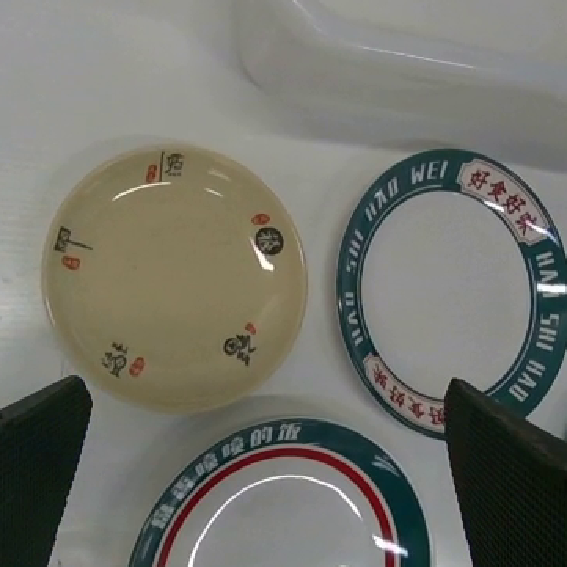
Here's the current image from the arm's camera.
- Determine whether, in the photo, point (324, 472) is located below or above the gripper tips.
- In the photo, point (324, 472) is below the gripper tips.
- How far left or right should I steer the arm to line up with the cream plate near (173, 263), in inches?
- Roughly 2.4 in left.
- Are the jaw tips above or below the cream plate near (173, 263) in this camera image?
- In the camera image, the jaw tips are below the cream plate near (173, 263).
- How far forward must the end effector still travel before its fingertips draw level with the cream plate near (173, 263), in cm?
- 17.1 cm ahead.
